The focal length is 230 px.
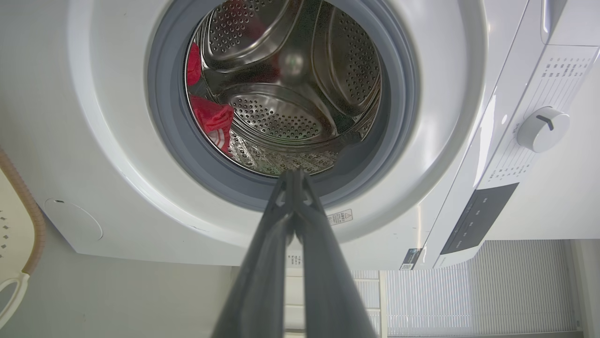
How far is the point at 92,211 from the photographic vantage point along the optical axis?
0.399m

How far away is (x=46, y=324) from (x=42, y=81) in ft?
1.613

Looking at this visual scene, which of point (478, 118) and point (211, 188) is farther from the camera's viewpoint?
point (211, 188)

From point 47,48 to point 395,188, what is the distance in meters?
0.487

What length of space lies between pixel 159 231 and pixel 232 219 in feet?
0.436

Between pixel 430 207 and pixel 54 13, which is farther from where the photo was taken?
pixel 430 207

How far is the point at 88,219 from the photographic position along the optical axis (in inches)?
16.17

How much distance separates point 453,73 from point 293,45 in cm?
43.6

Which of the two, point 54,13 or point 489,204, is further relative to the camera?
point 489,204

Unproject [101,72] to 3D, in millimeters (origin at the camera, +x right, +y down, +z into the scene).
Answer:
(-249, -114, 285)

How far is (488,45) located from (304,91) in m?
0.476

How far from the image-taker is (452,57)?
25.6 cm

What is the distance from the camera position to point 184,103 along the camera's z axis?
37.4cm

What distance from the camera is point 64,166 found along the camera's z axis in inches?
13.68

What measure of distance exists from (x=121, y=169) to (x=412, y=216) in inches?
17.95

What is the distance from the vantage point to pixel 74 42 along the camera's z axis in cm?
25.3

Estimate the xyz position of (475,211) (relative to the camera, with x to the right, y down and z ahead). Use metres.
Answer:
(0.290, 0.080, 0.371)

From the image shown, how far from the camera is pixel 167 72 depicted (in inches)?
11.20

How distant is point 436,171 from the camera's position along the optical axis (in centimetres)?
32.8

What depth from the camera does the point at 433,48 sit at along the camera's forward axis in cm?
25.5

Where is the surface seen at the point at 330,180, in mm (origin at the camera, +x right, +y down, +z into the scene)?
(56, 30, 400)
